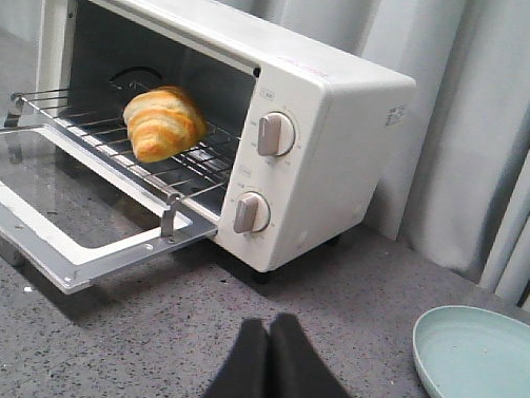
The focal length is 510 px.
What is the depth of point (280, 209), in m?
0.443
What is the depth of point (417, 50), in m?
0.608
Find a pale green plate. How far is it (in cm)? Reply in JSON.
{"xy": [524, 397], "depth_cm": 45.4}
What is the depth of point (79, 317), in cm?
39.3
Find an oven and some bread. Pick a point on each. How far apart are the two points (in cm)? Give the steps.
Oven: pixel (315, 144), depth ≈ 42.1 cm
Bread: pixel (163, 119), depth ≈ 50.0 cm
Offset in the image plane ≈ 14.4 cm
Depth offset = 50.0 − 42.1 = 7.9 cm
Total distance = √(offset in the image plane² + depth offset²) = √(14.4² + 7.9²) = 16.4 cm
